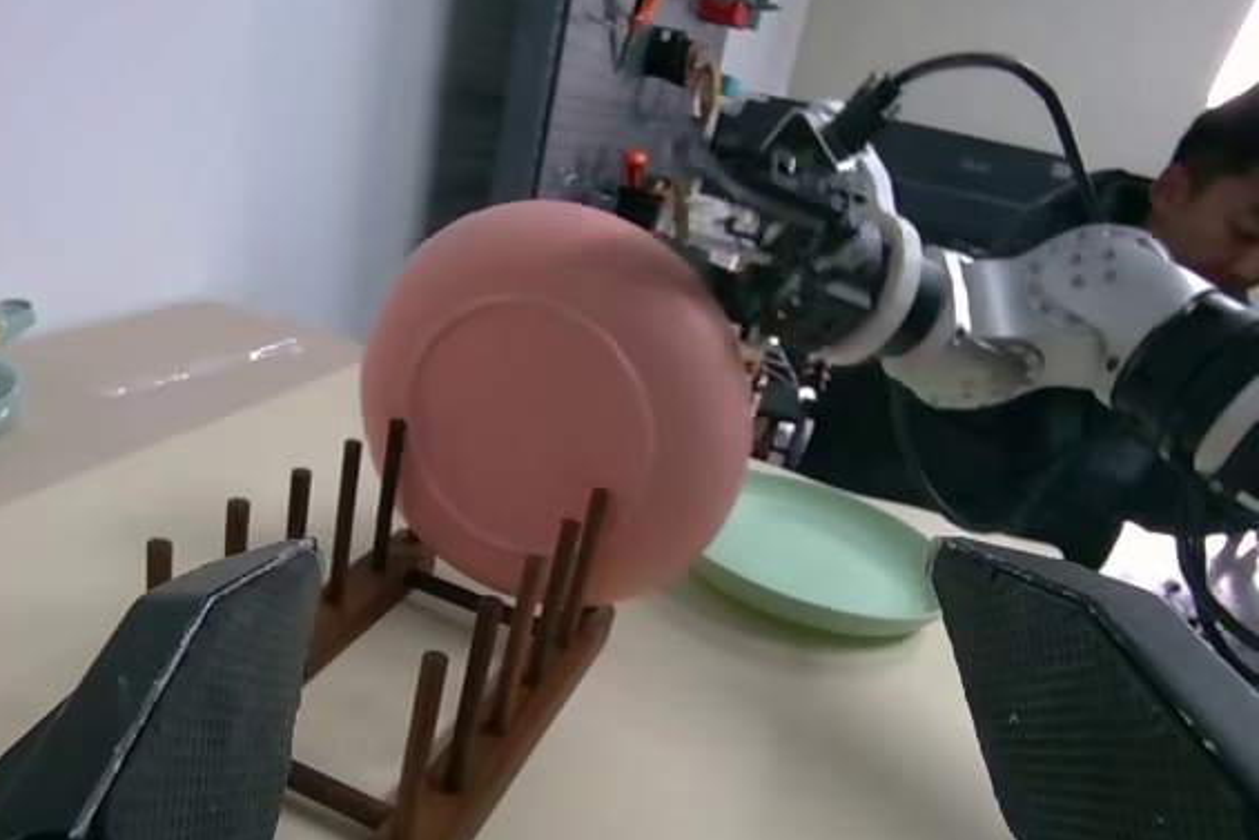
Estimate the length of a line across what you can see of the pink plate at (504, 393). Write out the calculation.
Physical size: about 17.3 cm
Opposite edges: (361, 377), (750, 422)
Size in pixels = sqrt((750 - 361)^2 + (422 - 377)^2) = 392 px
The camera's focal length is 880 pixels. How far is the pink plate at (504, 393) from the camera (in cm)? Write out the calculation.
Depth = focal length * physical size / size in pixels = 880 * 17.3 / 392 = 38.8 cm
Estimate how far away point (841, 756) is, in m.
0.385
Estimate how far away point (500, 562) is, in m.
0.404
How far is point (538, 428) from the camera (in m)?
0.374
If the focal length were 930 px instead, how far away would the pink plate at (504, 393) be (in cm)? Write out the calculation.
Depth = focal length * physical size / size in pixels = 930 * 17.3 / 392 = 41.0 cm
